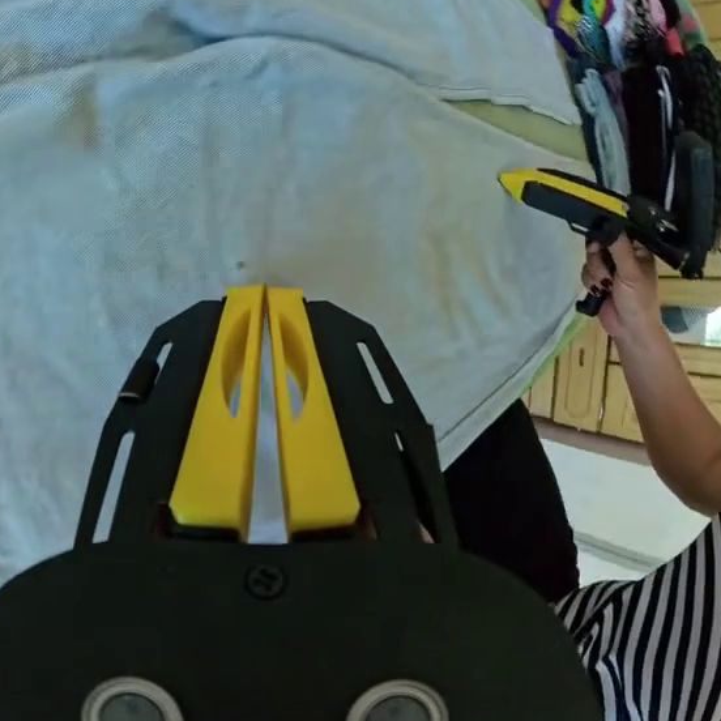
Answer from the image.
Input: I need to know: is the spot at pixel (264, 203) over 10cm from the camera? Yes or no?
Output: Yes.
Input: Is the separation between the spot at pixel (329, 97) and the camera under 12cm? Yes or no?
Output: No.
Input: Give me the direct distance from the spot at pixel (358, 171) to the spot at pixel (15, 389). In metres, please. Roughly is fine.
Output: Around 0.21m.
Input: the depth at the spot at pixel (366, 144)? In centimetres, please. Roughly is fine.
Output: Around 20cm.
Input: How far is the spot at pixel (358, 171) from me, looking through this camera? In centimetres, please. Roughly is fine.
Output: Around 20cm.
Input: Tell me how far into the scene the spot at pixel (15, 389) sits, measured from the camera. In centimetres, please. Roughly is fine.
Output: Around 10cm.
